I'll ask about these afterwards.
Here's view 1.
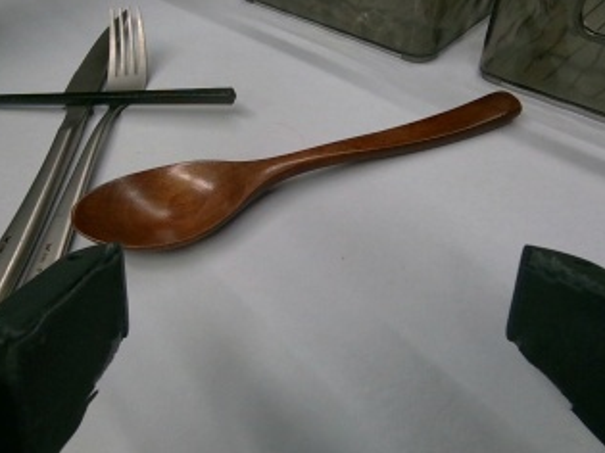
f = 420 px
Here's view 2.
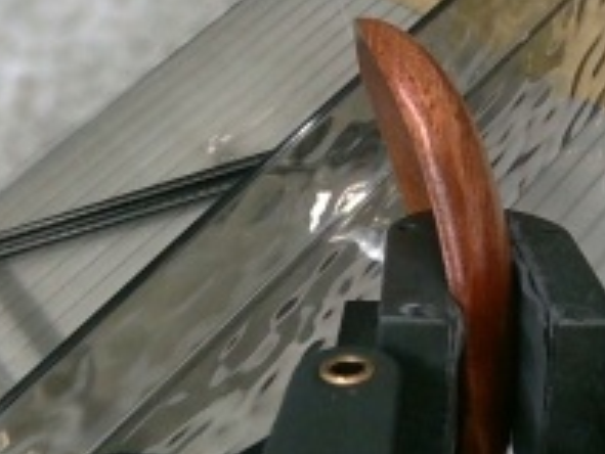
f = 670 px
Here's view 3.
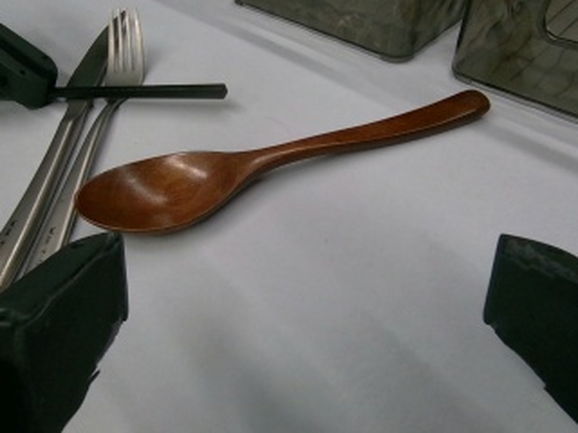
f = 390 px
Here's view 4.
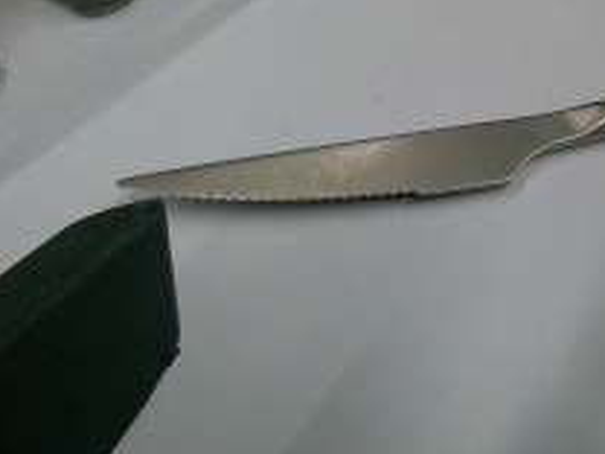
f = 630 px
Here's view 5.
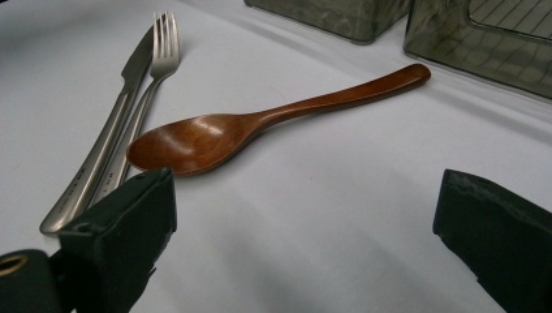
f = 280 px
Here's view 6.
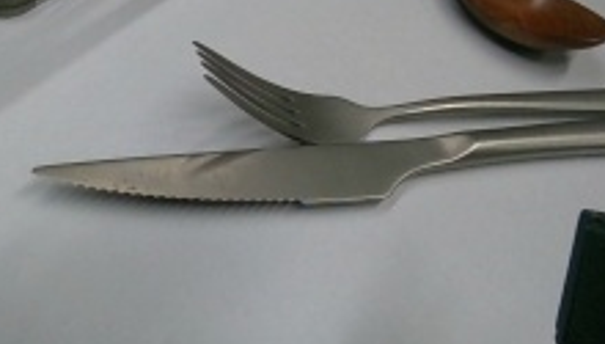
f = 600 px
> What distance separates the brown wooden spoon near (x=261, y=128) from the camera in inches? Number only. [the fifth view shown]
6.3
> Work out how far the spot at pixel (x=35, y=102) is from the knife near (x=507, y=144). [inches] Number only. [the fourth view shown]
5.1
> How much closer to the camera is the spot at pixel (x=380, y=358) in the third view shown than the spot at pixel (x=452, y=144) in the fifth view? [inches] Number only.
0.8
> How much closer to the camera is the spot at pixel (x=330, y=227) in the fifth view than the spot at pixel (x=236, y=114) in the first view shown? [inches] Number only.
2.9
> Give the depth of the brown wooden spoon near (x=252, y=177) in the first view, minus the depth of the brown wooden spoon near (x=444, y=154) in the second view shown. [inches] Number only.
2.8
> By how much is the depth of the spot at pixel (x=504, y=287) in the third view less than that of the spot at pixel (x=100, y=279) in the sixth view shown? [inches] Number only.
1.9
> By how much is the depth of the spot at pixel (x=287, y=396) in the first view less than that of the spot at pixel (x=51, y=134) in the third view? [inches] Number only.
3.4
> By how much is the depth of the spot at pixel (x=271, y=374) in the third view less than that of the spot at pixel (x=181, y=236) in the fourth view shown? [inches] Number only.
1.4
